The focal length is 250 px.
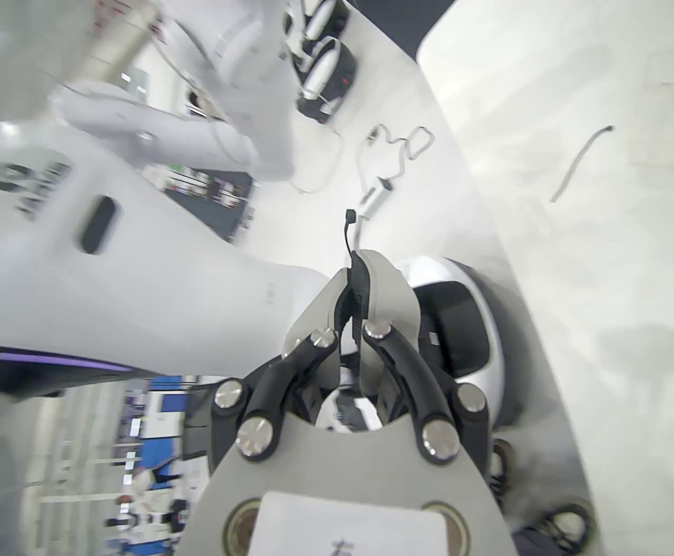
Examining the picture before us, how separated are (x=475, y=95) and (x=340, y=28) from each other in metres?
3.57

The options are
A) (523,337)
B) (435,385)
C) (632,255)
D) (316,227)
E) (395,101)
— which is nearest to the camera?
(435,385)

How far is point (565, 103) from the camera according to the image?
0.964 ft

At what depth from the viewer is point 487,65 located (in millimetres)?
395

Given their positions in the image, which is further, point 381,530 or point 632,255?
point 632,255

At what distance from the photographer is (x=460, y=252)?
3.604 ft

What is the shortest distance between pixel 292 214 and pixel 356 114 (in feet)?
3.94

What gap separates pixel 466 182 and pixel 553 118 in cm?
92.6

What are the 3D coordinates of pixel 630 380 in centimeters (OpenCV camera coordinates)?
(24.5, 10.1, 20.7)

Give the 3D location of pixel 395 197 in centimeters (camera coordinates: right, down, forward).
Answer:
(28.5, -41.5, 152.3)

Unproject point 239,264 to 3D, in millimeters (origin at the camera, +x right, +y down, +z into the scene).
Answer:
(-171, -3, 394)

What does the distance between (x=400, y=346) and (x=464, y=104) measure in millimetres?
481

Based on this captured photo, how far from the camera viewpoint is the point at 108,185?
0.25 m

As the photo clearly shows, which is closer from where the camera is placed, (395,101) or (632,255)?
(632,255)

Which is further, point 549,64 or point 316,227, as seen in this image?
point 316,227

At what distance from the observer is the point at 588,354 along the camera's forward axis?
235mm

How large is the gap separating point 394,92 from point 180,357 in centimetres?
211.7

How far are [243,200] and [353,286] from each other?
4.47m

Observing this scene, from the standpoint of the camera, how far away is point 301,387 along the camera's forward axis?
0.08 m

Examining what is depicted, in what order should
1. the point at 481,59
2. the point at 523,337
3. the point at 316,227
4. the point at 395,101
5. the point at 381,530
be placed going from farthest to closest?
the point at 316,227 → the point at 395,101 → the point at 523,337 → the point at 481,59 → the point at 381,530

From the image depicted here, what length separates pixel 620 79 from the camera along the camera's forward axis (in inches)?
9.84

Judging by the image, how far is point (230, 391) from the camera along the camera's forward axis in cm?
7.2

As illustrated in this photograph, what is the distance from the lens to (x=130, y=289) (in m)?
0.25
